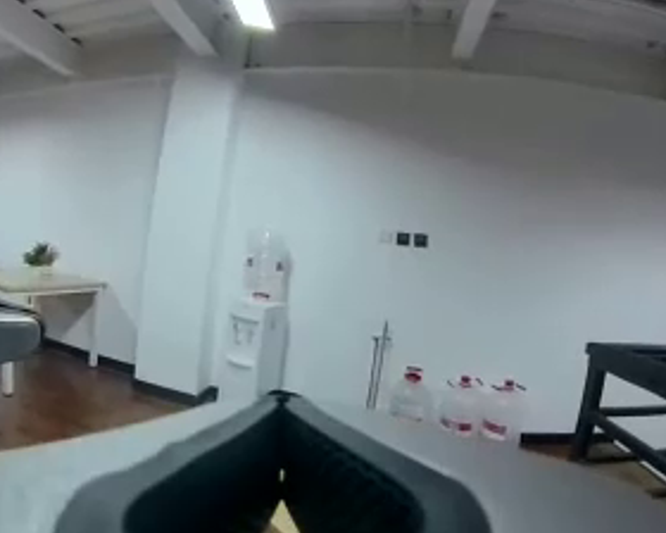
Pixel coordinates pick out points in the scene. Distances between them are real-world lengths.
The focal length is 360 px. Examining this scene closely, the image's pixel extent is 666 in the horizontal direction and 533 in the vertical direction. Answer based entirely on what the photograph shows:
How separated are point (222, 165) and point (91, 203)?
1.33 m

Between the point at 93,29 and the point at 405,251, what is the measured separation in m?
3.17

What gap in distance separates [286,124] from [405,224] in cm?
109.3

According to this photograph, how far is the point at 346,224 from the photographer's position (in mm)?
2417

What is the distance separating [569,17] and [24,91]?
4.91 m

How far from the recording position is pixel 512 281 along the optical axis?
7.629 ft

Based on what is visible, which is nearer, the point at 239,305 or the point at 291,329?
the point at 239,305

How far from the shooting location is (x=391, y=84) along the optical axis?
2341 mm

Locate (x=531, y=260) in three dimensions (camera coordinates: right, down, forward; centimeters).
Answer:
(133.3, -2.2, 230.8)

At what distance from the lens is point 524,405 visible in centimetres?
217.7

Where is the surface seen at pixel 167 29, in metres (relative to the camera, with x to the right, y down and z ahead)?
(-1.344, -1.978, 2.404)

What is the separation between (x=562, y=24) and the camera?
2037mm

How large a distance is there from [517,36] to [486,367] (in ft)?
7.64

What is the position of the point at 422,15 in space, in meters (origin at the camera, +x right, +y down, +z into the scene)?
(0.677, -1.737, 2.168)

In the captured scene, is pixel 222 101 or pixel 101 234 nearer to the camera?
pixel 222 101

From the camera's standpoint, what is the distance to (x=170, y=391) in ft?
7.60

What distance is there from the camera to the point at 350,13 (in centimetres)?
218.5

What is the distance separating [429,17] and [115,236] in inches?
115.29

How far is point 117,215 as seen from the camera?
2.55m

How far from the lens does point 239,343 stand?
219.0cm
